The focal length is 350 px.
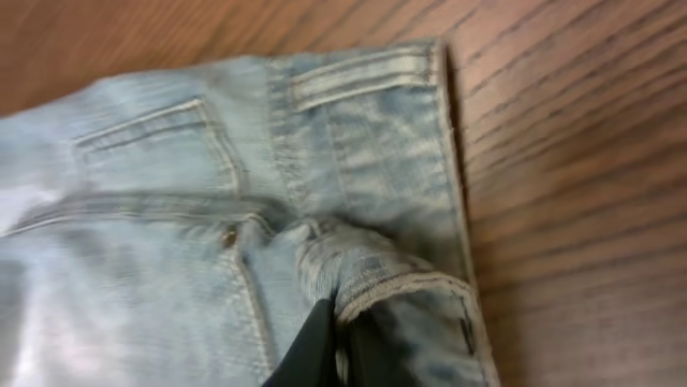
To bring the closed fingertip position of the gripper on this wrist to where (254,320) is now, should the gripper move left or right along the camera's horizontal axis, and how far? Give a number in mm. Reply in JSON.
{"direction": "left", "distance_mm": 41}

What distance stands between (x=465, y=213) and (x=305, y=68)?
83 millimetres

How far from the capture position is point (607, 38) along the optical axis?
10.3 centimetres

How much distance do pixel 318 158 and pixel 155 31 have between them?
0.376 ft

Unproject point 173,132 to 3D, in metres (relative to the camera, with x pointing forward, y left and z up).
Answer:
(0.168, 0.081, 0.029)

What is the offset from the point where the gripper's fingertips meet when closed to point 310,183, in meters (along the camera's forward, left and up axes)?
(0.050, 0.012, 0.038)

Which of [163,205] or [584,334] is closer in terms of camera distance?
[584,334]

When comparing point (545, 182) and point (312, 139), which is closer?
point (545, 182)

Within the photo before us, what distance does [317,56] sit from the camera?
5.37 inches

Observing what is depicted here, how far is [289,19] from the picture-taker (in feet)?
0.472

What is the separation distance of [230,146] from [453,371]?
12.8cm

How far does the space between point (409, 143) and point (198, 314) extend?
0.142 metres

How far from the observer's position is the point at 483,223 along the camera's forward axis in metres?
0.127

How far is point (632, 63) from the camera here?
3.99 inches

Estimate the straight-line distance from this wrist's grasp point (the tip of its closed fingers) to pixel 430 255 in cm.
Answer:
5.1

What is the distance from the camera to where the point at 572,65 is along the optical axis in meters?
0.107

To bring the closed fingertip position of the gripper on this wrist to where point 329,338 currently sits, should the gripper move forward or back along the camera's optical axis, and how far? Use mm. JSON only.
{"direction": "back", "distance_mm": 24}

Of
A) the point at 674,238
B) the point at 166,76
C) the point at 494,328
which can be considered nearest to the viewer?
the point at 674,238

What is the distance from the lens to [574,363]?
4.84 inches

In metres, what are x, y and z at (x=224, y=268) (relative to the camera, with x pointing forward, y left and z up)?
(0.168, 0.056, -0.037)

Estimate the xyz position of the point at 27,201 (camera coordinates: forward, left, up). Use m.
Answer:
(0.229, 0.208, -0.006)

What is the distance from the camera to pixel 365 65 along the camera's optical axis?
0.414ft

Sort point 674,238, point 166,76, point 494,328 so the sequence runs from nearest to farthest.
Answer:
1. point 674,238
2. point 494,328
3. point 166,76

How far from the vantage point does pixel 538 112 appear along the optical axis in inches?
4.47

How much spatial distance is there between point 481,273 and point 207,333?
0.467 feet

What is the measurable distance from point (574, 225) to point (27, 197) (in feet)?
1.009
